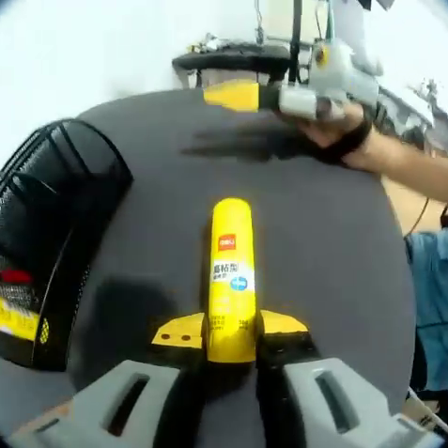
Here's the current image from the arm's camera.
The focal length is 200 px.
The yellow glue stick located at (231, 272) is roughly 2.8 cm across.
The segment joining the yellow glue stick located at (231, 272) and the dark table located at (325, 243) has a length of 9.2 cm.
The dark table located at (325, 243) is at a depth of 15.5 cm.
